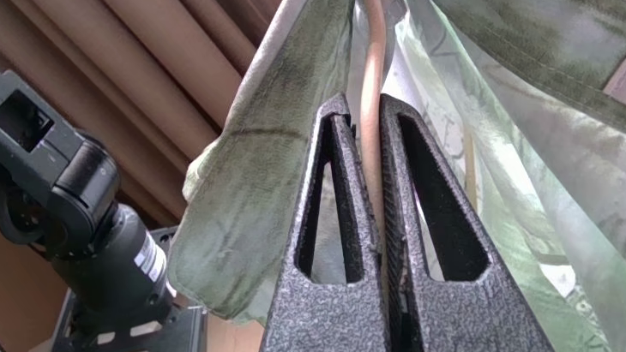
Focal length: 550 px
[request] Give me the range from the camera to the surface at (197, 129). (Unit: inches) Roughly is fine.
[reply] 50
[request] Where along the depth axis is the surface at (258, 137), counting from the camera (inches)? Roughly is fine.
[reply] 6
[request] Checking: how far is the surface at (339, 49) from my camera right now (inches)? Roughly is fine.
[reply] 5
